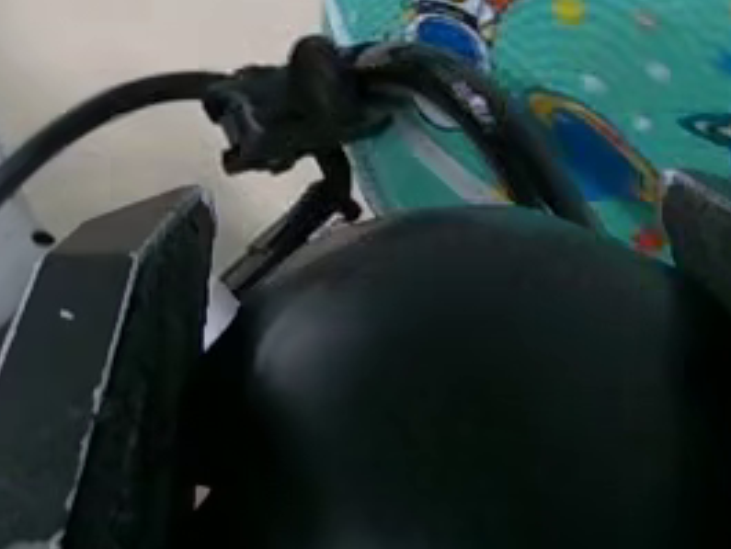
**I'm wondering how far the spot at 699,42 is from the thin black hose at 31,153.
A. 4.9 in B. 1.8 in C. 8.1 in D. 3.0 in**
A

**I'm wondering how far the spot at 503,106 is from the spot at 373,73. (in inches)**
1.1 in

**I'm wondering how far the spot at 293,318 is from the spot at 376,100.
A. 4.1 in B. 2.6 in C. 1.6 in**
A

**I'm wondering how far the spot at 395,307 is from the spot at 417,291. (in inches)**
0.1 in

**How much greater is the camera distance to the thin black hose at 31,153 than to the spot at 395,307?
A. 5.0 in B. 7.6 in**
A

**I need to know: is the spot at 417,291 over 8 in from the camera?
A. No B. Yes**
A

**Could you estimate how far the spot at 699,42 is from the camera?
A. 6.5 in B. 4.5 in**
A

**Has the spot at 376,100 got more than 9 in of space between it and the camera?
A. No B. Yes**
A

